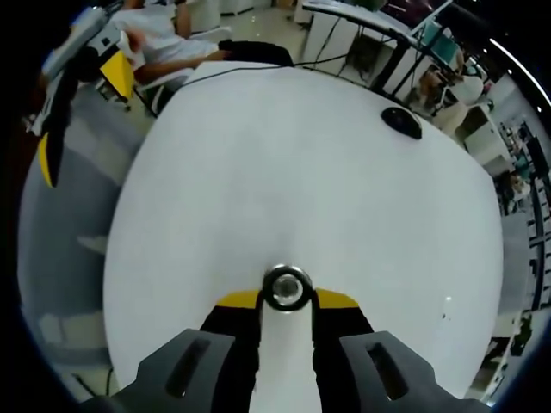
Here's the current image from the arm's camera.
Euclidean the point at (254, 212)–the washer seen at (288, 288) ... 11 cm
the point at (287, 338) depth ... 17 cm
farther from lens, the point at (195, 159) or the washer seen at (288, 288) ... the point at (195, 159)
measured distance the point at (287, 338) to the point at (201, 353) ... 17 cm
